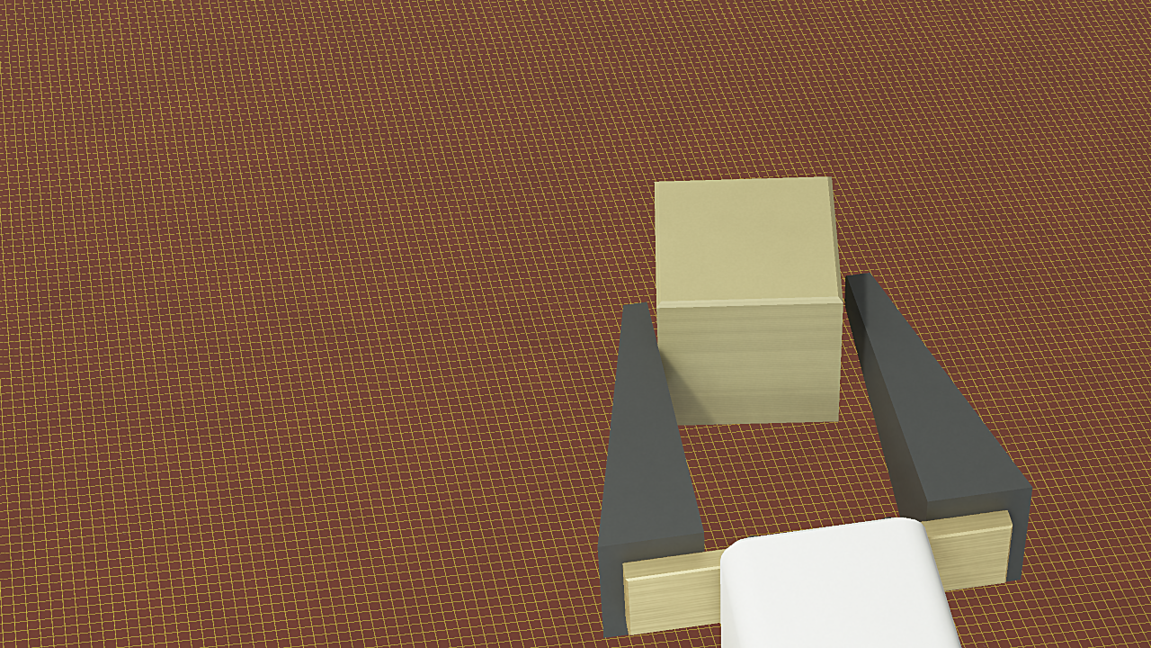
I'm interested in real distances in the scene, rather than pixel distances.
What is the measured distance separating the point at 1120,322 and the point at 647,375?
1.590m

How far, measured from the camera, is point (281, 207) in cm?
222.0

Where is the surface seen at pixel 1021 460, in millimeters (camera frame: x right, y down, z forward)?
(369, 113, 2039)

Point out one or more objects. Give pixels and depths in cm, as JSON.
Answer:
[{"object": "cube", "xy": [749, 300], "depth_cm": 66.1}]

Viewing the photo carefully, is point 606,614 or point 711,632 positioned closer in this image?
point 606,614

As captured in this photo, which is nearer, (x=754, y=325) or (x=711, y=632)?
(x=754, y=325)

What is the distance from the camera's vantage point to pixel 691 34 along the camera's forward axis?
247.8 cm

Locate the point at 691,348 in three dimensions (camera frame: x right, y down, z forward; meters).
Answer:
(0.032, 0.007, 0.674)

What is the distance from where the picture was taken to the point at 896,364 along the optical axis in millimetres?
660

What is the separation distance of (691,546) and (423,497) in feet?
4.425

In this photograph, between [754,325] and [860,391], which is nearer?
[754,325]

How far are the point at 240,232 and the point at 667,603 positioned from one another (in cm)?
160.5

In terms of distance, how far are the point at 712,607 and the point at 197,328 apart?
1505mm

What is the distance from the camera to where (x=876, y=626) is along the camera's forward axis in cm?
58.4

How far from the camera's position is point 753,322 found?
66.6cm

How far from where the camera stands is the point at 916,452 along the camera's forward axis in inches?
24.89

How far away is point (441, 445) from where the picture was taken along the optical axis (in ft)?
6.566

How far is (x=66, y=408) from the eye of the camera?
6.570 feet
